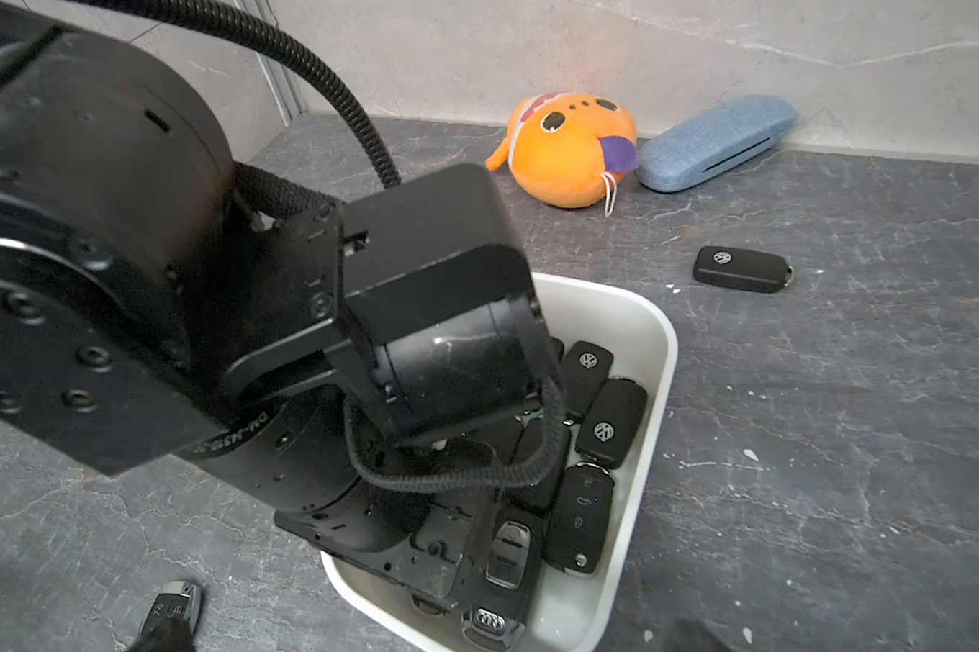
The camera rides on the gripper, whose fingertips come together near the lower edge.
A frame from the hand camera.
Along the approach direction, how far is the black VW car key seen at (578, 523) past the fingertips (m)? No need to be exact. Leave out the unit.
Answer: 0.16
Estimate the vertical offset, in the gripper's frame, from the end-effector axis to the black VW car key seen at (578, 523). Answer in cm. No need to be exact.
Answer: down by 13
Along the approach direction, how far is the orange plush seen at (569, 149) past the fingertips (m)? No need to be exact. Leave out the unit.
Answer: 0.41
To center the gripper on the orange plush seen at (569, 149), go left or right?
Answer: right
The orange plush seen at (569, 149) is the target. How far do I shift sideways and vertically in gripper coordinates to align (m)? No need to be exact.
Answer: right by 0.12 / up by 0.05
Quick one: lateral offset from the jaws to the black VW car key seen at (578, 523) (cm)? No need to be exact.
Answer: right by 9
